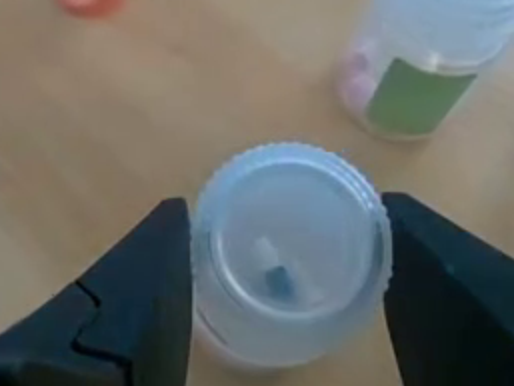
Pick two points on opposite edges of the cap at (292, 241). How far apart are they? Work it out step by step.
Actual size ≈ 3.4 cm
Edge pixels: (292, 143), (292, 365)
Apparent size = 365 − 143 = 222 px
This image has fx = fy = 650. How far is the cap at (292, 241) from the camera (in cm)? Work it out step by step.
Distance from the camera = focal length × actual size ÷ apparent size = 650 × 3.4 ÷ 222 = 10.0 cm
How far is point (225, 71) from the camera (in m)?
0.18
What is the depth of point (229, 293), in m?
0.10
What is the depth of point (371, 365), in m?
0.15
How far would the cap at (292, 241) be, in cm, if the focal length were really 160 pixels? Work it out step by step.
Distance from the camera = focal length × actual size ÷ apparent size = 160 × 3.4 ÷ 222 = 2.5 cm
